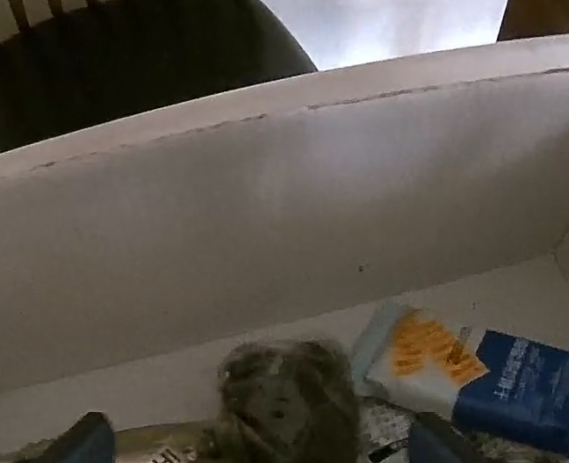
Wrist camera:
Question: From where this photo was taken, how far away is the surface at (34, 437)?
Answer: 220 mm

Question: Quick one: depth of the surface at (79, 408)?
Answer: 227 mm

Question: Distance from camera to the surface at (252, 278): does it exceed 160 mm? Write 1 for yes and 0 for no.
Answer: 1

Question: How far back from the lens is the surface at (12, 409)?
Answer: 225 mm

Question: Tell me the distance from the viewpoint to the surface at (316, 407).
Answer: 198 mm

Question: Give the 3D distance separating the surface at (316, 407) and the surface at (12, 409).
Answer: 115 mm

Question: Estimate the distance from the camera to the surface at (144, 411).
Answer: 227 mm

Question: Under 100 mm from the camera, the surface at (494, 147)? Write 1 for yes and 0 for no.
Answer: 0

